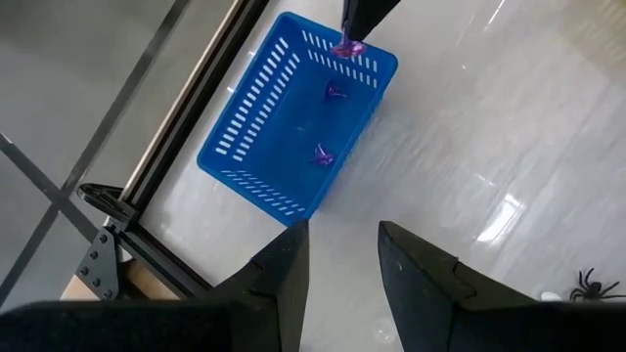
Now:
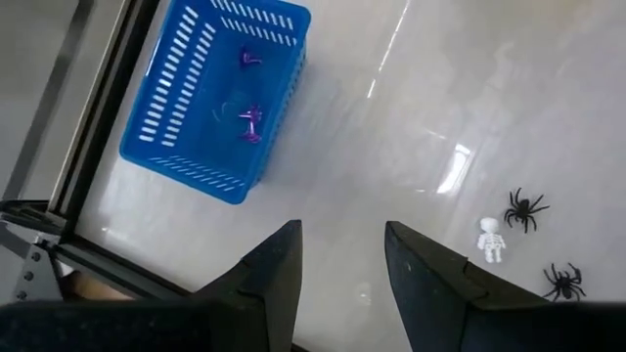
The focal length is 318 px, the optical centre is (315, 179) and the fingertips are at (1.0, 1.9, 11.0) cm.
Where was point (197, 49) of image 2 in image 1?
[280, 76]
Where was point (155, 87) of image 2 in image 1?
[238, 105]
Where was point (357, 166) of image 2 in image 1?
[412, 206]
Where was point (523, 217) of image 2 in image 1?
[591, 300]
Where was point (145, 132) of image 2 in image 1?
[221, 145]
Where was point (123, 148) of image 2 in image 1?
[201, 155]
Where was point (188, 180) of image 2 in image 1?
[250, 196]
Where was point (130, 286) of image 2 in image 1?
[176, 282]
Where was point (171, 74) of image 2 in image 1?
[254, 96]
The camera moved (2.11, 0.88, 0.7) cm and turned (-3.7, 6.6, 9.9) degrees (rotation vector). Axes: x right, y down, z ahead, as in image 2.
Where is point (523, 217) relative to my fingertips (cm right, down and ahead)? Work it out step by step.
Match in image 1: (591, 300)
Lens distortion: small, but the point shifts too little to triangulate reliably
Depth by eye: about 24.9 cm
Right of the camera: about 16.4 cm
Down from the camera: about 3.1 cm
From the fingertips = (right, down, depth) - fingertips = (16.4, 3.1, 24.9) - (1.0, 1.9, 11.0) = (15.4, 1.2, 13.9) cm
Between the fingers? no
